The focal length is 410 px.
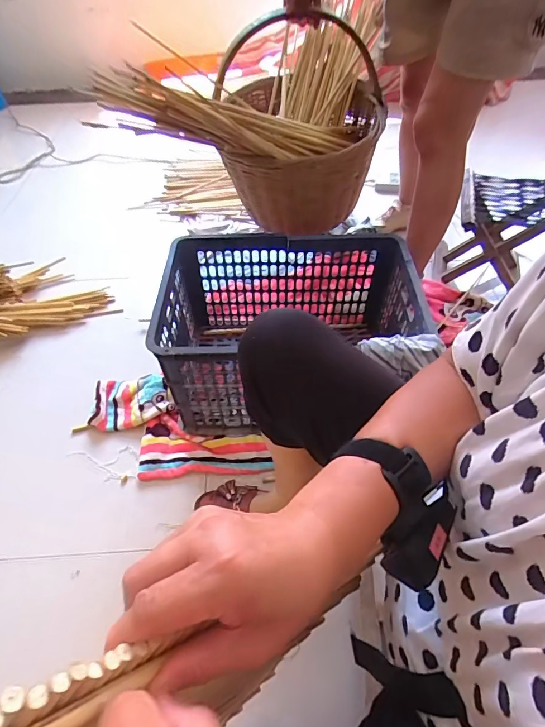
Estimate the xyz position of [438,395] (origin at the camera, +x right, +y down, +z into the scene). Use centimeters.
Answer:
(12.9, 2.5, 32.3)

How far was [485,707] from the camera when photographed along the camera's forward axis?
25.8cm

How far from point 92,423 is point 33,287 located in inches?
19.75

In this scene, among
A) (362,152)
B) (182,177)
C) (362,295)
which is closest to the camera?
(362,152)

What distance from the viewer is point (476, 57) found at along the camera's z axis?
2.297ft

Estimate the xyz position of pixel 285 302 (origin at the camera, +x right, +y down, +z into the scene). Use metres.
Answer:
(0.031, -0.149, 1.014)

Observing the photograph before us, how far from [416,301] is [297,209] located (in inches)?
14.28

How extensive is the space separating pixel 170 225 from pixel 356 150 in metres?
0.716

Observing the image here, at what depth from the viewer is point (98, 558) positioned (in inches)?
29.25

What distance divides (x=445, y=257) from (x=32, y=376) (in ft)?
3.763

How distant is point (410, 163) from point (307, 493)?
4.083 ft

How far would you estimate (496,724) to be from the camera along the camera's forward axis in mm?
246

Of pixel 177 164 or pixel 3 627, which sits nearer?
pixel 3 627

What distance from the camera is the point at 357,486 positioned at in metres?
0.269

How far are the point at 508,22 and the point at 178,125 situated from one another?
0.578m

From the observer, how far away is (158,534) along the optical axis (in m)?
0.769

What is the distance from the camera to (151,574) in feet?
0.676

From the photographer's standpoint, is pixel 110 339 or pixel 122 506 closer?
pixel 122 506

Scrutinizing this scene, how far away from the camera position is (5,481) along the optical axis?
0.846 m

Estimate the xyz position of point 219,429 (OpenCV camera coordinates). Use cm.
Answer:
(-11.2, 14.0, 87.5)

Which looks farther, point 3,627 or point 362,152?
point 362,152

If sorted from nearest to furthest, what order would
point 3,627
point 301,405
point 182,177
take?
point 301,405 < point 3,627 < point 182,177

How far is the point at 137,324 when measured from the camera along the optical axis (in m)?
1.100
